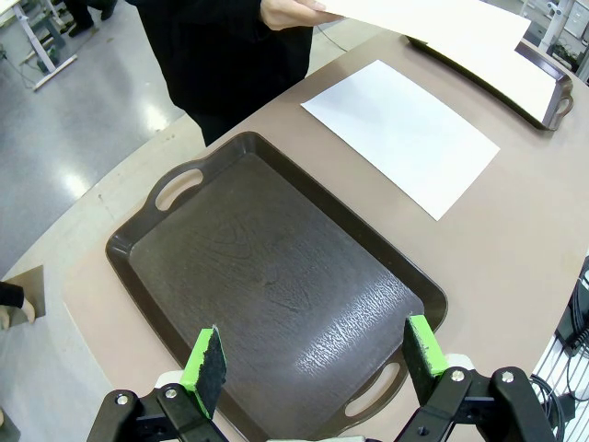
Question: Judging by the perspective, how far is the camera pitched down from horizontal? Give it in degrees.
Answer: 64

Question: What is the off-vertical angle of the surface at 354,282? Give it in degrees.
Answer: 89

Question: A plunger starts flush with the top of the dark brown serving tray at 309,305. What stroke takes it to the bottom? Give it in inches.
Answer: 0.5

